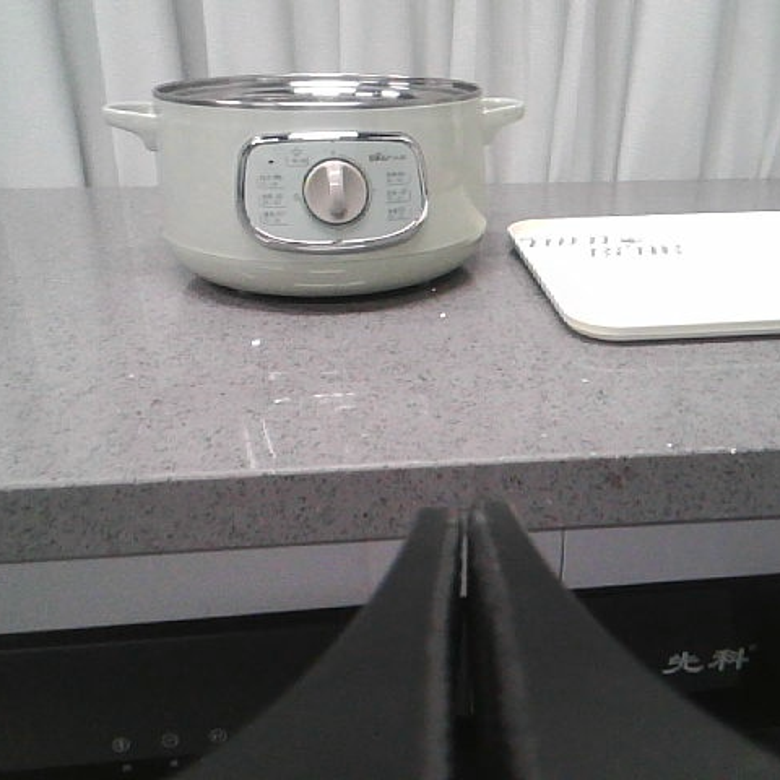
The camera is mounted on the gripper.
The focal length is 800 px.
[request] how far left-right is the pot relative to the hand
[millimetres] Reply in plain English.
[reply] The lateral shift required before the jaws line up with the pot is 68 mm to the left.
[request] Robot, how far forward along the approach axis is the pot from your fingertips? [millimetres] Reply in plain English.
[reply] The forward offset of the pot from the gripper's fingertips along the gripper's axis is 396 mm.
